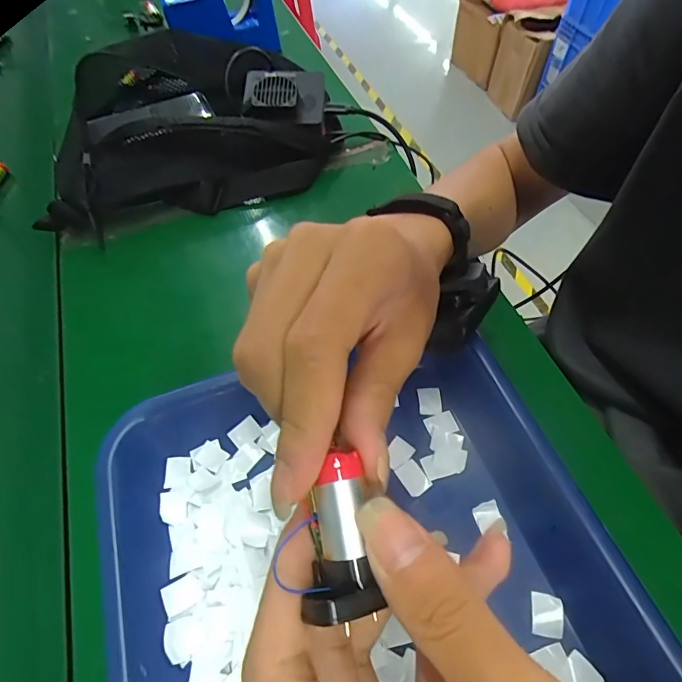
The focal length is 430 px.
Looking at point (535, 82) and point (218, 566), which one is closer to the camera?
point (218, 566)

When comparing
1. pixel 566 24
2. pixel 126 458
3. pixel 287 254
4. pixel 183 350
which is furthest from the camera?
pixel 566 24

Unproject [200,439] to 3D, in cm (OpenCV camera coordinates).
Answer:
(-9.5, 6.7, 28.6)

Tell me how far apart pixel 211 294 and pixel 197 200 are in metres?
0.099

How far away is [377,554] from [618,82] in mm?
278

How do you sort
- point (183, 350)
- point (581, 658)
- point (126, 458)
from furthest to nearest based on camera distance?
point (183, 350) > point (126, 458) > point (581, 658)

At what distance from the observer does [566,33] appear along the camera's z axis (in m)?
1.435

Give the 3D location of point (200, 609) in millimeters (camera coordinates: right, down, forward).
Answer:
(-76, 146, 232)

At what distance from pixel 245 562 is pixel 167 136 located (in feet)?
1.157

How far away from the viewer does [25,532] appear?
398 millimetres

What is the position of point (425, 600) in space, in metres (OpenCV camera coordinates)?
(0.021, 0.064, 0.104)

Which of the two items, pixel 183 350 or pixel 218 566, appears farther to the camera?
pixel 183 350

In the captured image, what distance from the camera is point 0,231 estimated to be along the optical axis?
0.480 metres

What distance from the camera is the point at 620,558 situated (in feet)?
0.695

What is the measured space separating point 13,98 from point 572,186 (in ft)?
2.639

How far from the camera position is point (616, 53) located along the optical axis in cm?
23.5

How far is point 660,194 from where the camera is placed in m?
0.233

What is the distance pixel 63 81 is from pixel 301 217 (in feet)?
1.643

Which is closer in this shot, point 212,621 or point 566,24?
point 212,621

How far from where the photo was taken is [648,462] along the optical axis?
11.48 inches

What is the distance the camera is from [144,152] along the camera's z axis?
38.5 centimetres

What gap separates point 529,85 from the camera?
1.587m

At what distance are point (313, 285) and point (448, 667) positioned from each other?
0.345 feet
